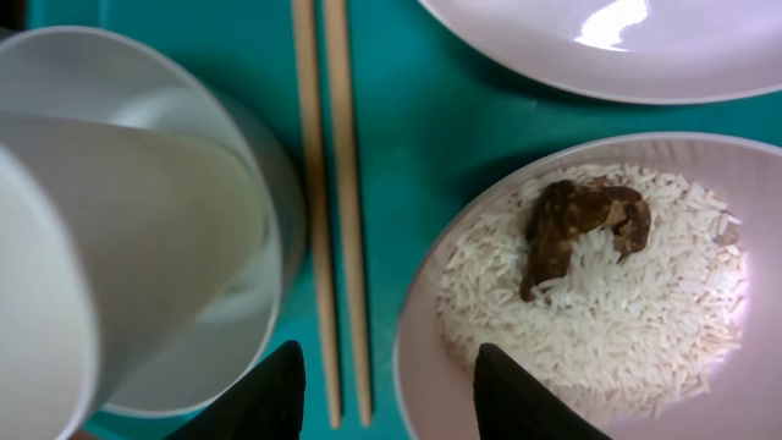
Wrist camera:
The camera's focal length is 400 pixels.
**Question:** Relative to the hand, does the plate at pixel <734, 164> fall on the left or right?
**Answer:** The answer is right.

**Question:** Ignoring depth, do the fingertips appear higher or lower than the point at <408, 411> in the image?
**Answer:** The fingertips are higher in the image.

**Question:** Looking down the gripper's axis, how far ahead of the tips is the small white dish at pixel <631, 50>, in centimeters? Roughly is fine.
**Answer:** About 6 centimeters along the axis.

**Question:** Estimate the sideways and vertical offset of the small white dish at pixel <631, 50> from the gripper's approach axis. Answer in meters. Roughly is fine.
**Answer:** To line the gripper up with the small white dish at pixel <631, 50> in its own frame, it should move 0.07 meters to the right and 0.07 meters up.

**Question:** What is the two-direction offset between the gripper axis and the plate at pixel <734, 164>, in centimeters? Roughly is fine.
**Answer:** The alignment correction needed for the plate at pixel <734, 164> in the gripper frame is 8 centimeters to the right and 4 centimeters up.

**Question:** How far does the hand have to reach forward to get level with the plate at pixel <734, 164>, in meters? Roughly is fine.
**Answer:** It's 0.02 meters.

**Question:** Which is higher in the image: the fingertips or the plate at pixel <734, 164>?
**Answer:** The plate at pixel <734, 164> is higher in the image.

